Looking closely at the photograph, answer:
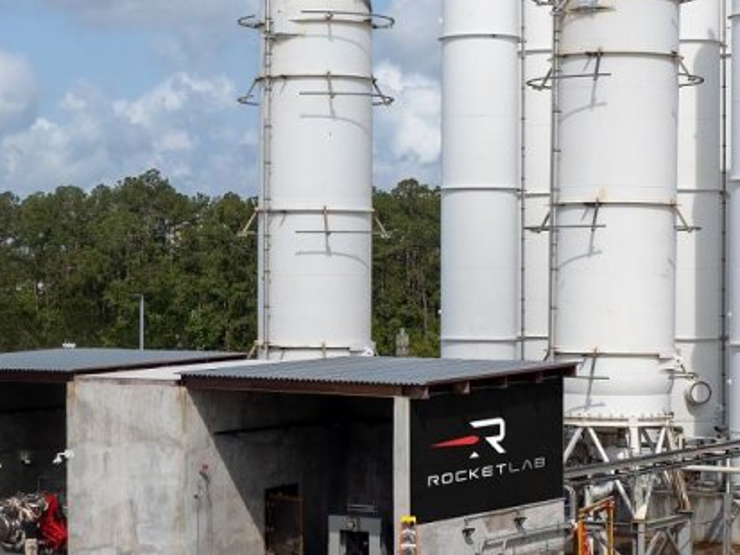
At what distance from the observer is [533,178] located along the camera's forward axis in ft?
171

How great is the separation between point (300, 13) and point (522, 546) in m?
18.4

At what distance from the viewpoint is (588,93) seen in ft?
138

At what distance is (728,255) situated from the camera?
50.3m

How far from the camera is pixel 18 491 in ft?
122

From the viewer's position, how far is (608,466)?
1472 inches

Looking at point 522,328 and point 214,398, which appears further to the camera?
point 522,328

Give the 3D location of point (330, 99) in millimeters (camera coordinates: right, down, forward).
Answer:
(-1076, -4831, 44502)

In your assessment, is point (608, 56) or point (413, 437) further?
point (608, 56)

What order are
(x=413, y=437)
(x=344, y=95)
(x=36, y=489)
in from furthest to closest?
(x=344, y=95) > (x=36, y=489) > (x=413, y=437)

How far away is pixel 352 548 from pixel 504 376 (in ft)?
14.6

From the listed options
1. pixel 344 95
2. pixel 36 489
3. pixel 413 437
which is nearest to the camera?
pixel 413 437

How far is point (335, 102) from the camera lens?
44.5m

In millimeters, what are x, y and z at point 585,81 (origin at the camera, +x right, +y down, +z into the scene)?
(5409, -4950, 41990)

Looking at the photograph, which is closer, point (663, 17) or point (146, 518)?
point (146, 518)

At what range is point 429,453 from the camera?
1162 inches

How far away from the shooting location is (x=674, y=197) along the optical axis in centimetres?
4208

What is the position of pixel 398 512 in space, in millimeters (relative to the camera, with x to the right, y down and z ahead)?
(502, 4131, 28679)

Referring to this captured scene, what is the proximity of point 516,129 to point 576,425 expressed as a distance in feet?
39.8

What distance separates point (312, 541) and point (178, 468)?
5.11m

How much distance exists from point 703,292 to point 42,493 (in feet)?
75.2

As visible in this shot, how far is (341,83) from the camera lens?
44598 millimetres

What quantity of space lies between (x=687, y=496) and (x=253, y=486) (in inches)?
555
